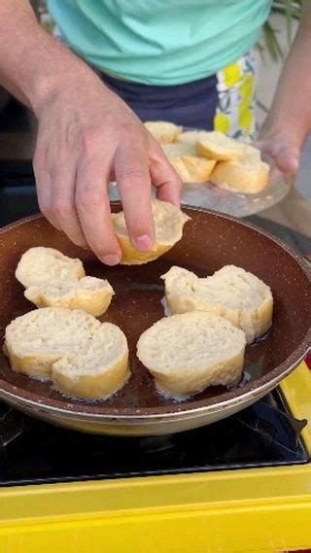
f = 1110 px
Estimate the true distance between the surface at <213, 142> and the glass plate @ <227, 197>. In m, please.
0.10 metres
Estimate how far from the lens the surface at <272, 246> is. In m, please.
1.14 metres
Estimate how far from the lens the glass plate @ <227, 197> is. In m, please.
1.45 metres
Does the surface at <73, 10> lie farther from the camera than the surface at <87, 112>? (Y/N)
Y
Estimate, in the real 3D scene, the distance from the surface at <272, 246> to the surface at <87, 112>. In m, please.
0.23 metres
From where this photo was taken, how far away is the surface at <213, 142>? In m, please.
1.51 metres
